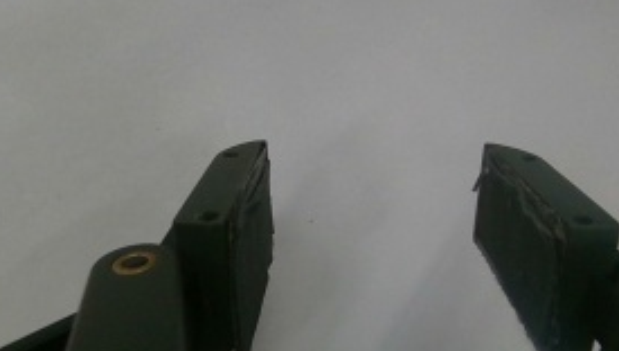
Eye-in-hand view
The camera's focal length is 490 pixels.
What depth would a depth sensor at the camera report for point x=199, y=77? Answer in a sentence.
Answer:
The distance between the camera and point x=199, y=77 comes out to 14.6 centimetres.
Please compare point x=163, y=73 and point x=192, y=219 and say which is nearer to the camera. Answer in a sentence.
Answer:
Weighing point x=163, y=73 against point x=192, y=219 for camera distance, the nearer is point x=192, y=219.
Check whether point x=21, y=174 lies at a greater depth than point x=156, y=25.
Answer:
No.
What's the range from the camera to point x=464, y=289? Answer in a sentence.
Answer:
The camera sees point x=464, y=289 at a depth of 13.9 centimetres.
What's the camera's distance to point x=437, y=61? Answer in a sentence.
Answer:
Point x=437, y=61 has a depth from the camera of 16.3 centimetres.
